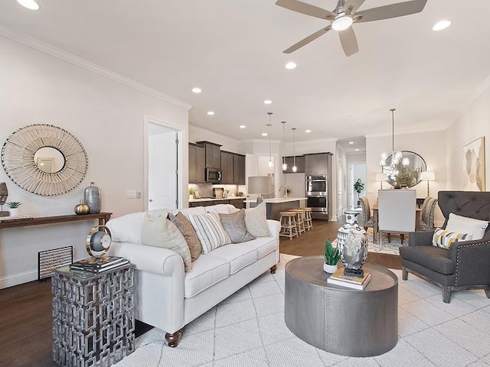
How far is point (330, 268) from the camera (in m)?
2.123
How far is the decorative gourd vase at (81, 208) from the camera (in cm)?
331.4
